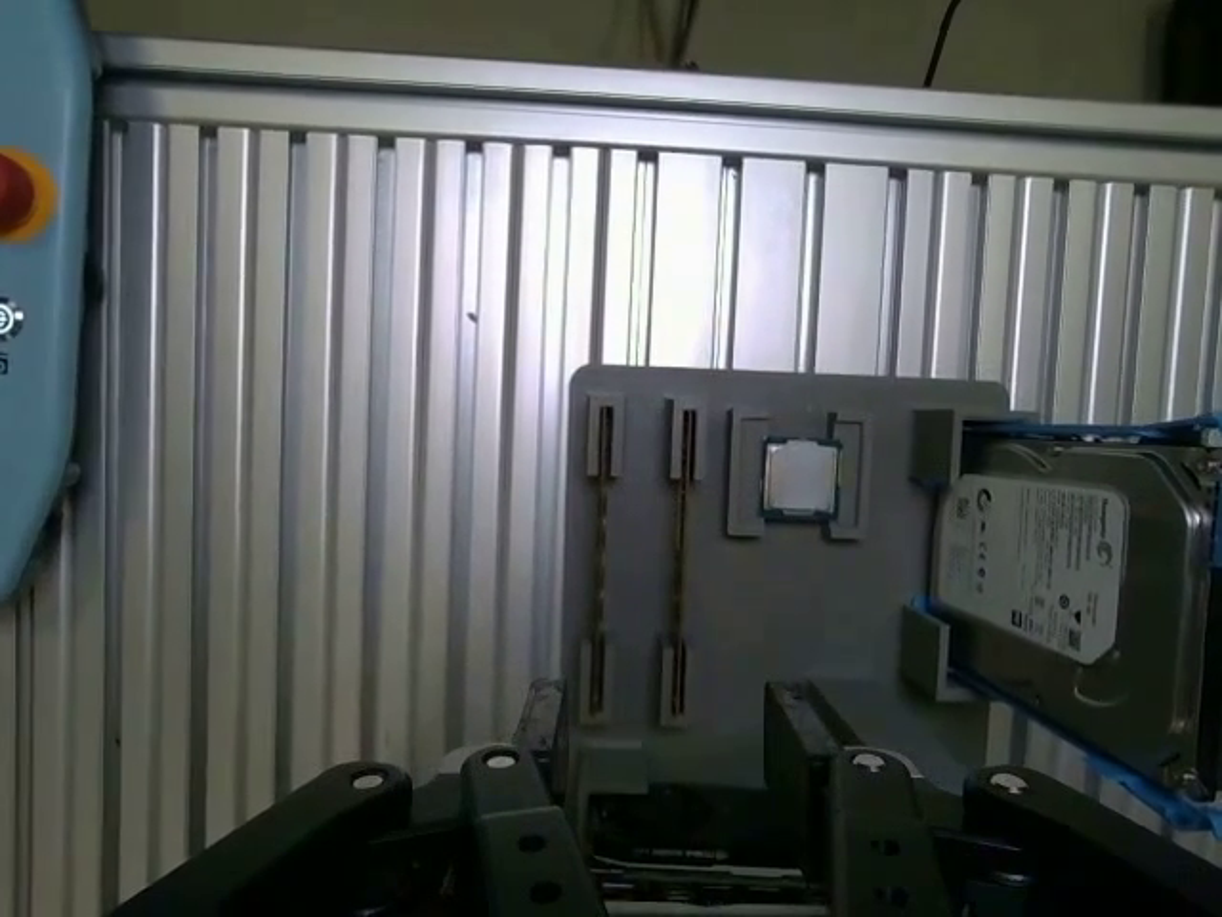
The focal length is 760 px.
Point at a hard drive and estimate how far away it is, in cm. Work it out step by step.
Position in the image: (1075, 574)
Edges: (1076, 436), (1076, 742)
Size in the image = 742 - 436 = 306 px
Actual size ≈ 10.3 cm
Distance = focal length · actual size / size in the image = 760 · 10.3 / 306 = 25.6 cm
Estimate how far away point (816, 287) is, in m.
0.351
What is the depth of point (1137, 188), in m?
0.357
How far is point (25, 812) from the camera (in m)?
0.352
